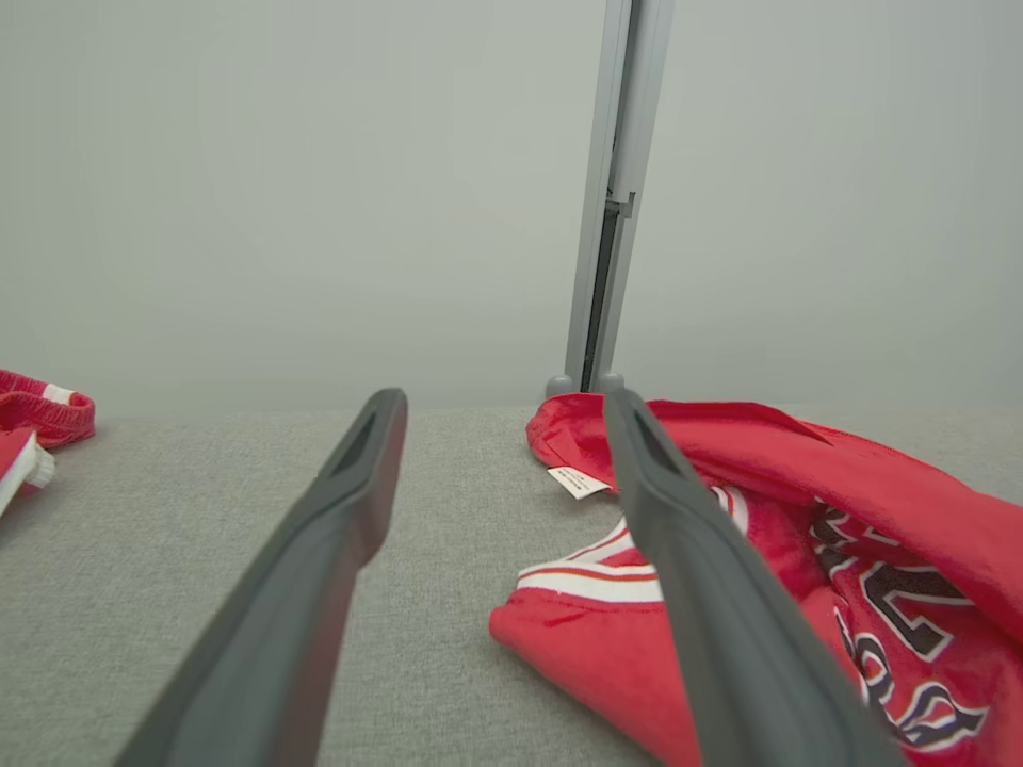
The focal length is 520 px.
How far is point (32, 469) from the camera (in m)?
0.277
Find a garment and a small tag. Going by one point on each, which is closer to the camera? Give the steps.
Garment: at (993, 614), depth ≈ 18.5 cm
Small tag: at (581, 486), depth ≈ 29.6 cm
Comparison: 18.5 < 29.6
Closer to the camera: garment
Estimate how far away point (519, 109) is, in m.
0.606
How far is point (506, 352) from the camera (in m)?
0.734
